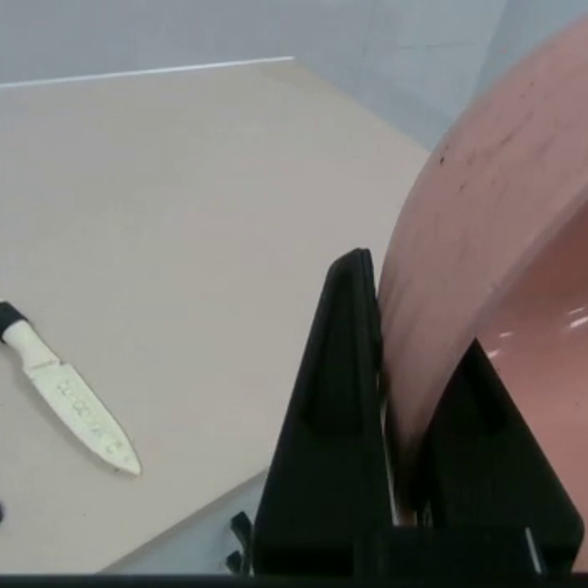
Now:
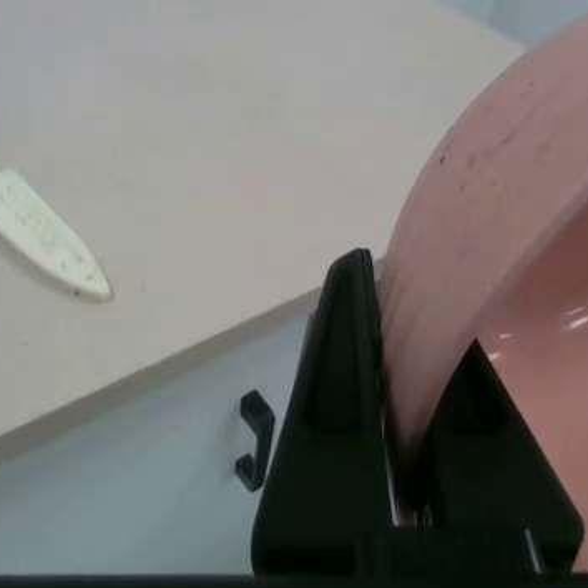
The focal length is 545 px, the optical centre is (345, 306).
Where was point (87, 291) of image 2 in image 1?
[124, 470]
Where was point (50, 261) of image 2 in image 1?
[99, 446]
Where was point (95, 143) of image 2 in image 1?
[125, 326]
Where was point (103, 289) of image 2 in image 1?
[136, 469]
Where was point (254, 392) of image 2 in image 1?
[241, 514]
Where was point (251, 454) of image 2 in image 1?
[237, 552]
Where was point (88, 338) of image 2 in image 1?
[126, 508]
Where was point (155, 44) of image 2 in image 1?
[169, 212]
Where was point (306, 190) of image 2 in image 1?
[283, 361]
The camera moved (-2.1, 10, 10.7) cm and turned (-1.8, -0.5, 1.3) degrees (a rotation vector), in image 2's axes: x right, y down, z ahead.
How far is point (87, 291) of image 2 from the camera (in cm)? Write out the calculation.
In image 1: (124, 470)
Lens distortion: small
Corrected for the turn = (124, 470) rotated by (1.8, 0.5, -1.3) degrees = (135, 456)
Disparity in y = 456 − 291 = 165 px
Pixels from centre = 456 − 306 = 150 px
Depth = (focal length × move down − pixels from centre × move ahead) ÷ disparity = (545 × 10 − 150 × 10.7) ÷ 165 = (5450 − 1605) ÷ 165 = 3845 ÷ 165 = 23.3 cm
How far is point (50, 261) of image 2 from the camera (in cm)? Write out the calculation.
In image 1: (99, 446)
Lens distortion: small
Corrected for the turn = (99, 446) rotated by (1.8, 0.5, -1.3) degrees = (110, 433)
Disparity in y = 433 − 261 = 172 px
Pixels from centre = 433 − 306 = 127 px
Depth = (focal length × move down − pixels from centre × move ahead) ÷ disparity = (545 × 10 − 127 × 10.7) ÷ 172 = (5450 − 1358.9) ÷ 172 = 4091.1 ÷ 172 = 23.8 cm
